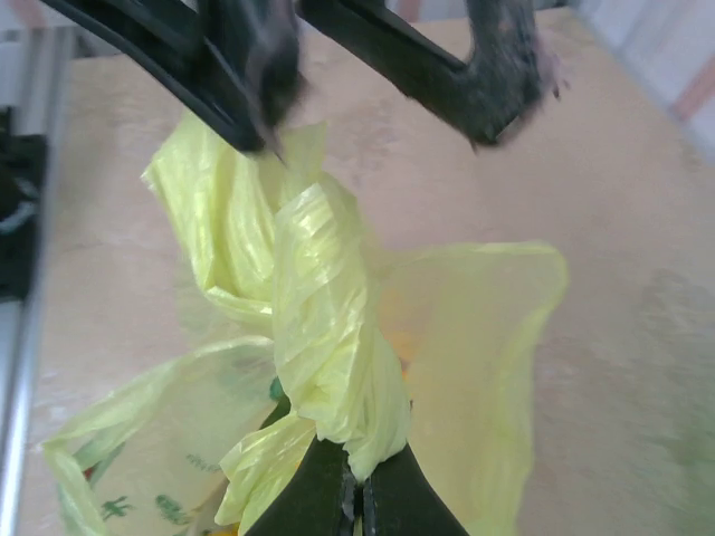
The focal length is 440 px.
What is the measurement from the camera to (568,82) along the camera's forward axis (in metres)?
0.57

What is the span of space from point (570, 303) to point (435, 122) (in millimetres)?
256

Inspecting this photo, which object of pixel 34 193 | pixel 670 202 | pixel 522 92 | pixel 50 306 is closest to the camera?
pixel 522 92

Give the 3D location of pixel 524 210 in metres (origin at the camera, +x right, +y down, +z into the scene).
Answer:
(0.175, -0.056, 0.452)

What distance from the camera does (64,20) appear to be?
0.58 meters

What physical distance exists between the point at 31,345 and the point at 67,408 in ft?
0.22

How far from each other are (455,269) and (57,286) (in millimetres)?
354

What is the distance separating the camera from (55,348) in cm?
35.3

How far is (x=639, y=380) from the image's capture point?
0.36 metres

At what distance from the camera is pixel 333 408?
77 mm

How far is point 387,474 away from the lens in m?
0.07

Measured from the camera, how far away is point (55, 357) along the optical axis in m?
0.35

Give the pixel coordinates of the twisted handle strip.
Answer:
(334, 313)

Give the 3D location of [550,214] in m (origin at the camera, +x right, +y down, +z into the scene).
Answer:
(0.200, -0.052, 0.450)

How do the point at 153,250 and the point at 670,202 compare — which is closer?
the point at 153,250

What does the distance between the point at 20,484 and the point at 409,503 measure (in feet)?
1.18

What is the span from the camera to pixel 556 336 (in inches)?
14.89
